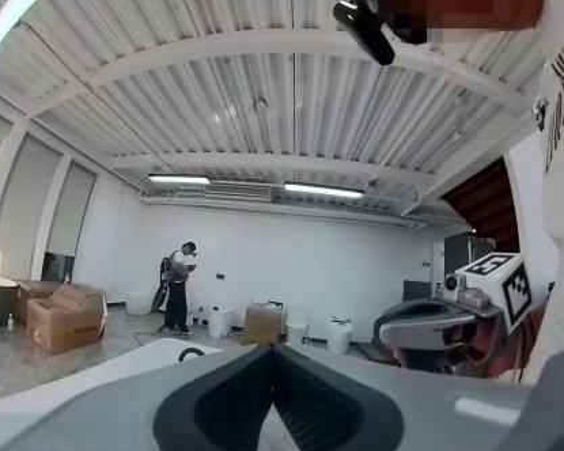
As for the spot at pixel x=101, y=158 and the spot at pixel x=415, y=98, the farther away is the spot at pixel x=101, y=158.
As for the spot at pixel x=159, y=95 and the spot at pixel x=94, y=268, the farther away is the spot at pixel x=94, y=268.
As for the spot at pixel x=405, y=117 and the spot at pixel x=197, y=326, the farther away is the spot at pixel x=197, y=326.
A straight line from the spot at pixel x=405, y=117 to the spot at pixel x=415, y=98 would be 0.9 ft long.
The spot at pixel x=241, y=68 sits 5.3 ft from the camera.
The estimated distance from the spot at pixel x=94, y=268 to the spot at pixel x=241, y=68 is 14.1 ft.
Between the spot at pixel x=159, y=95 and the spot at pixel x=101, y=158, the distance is 7.3 ft.
